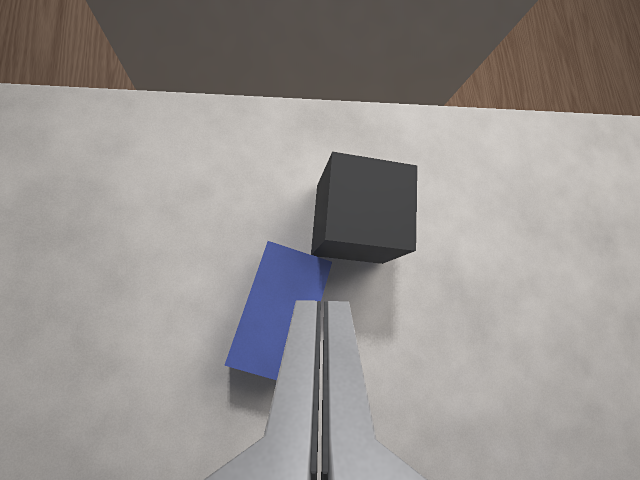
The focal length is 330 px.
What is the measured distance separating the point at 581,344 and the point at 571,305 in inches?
1.10

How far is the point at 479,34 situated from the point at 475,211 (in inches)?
23.51

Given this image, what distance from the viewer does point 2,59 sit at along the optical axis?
0.848 meters

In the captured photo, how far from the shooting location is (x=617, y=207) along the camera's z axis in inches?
10.60

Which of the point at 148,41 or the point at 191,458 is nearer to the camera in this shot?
the point at 191,458

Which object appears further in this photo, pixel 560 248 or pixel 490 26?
pixel 490 26

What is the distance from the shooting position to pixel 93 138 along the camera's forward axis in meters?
0.206

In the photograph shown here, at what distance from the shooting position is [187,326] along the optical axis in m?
0.193

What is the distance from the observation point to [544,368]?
22.8 cm

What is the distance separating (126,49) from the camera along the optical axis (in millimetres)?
628

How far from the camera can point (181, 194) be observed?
0.684ft

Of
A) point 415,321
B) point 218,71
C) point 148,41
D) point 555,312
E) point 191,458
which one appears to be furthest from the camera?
point 218,71

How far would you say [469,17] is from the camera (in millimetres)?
609

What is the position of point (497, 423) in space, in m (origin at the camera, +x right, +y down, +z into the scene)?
(0.116, 0.120, 0.214)

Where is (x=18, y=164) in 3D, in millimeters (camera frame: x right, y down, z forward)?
(-180, -45, 195)

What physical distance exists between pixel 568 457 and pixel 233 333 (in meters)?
0.236

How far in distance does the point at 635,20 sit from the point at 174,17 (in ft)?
5.855
